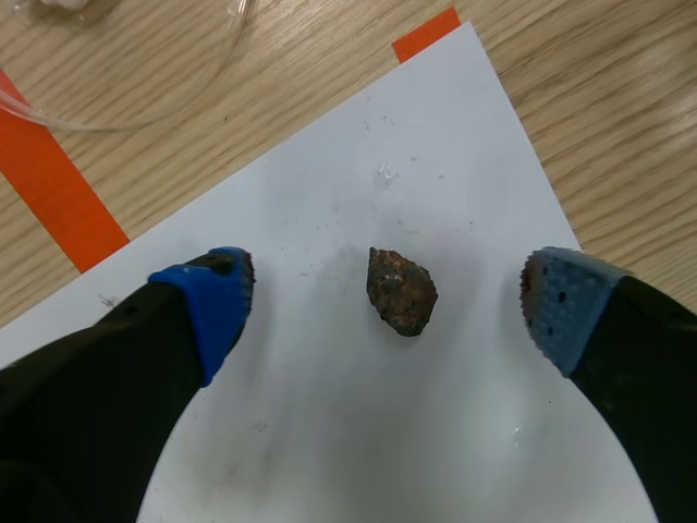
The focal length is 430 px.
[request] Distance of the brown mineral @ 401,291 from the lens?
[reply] 0.114 meters
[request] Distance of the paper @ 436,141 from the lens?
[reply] 0.123 meters
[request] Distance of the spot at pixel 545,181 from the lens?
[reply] 0.126 meters
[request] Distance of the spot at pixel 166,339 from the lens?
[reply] 0.086 meters
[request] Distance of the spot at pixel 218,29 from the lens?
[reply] 0.116 meters
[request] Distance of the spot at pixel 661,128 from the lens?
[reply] 0.123 meters
